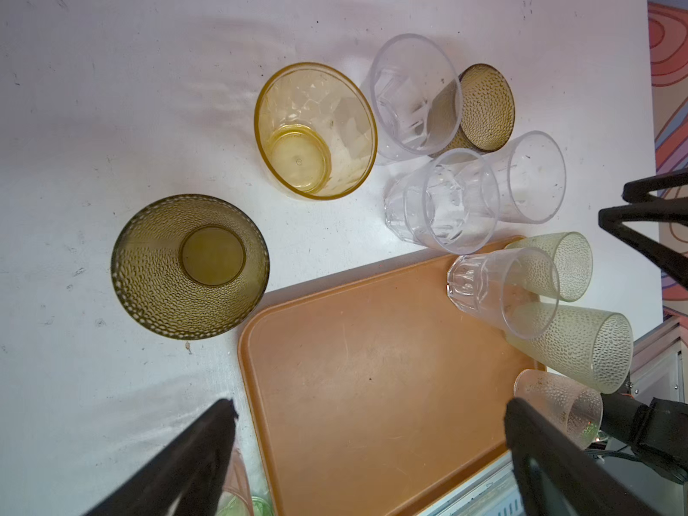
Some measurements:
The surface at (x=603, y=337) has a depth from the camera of 10.7 inches.
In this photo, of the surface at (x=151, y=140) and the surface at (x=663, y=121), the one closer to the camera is the surface at (x=151, y=140).
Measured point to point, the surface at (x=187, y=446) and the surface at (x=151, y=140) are 9.3 inches apart.
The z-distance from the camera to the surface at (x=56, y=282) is 9.1 inches.
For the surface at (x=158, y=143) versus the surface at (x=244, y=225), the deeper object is the surface at (x=158, y=143).
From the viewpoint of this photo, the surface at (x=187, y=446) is 3.2 inches away.
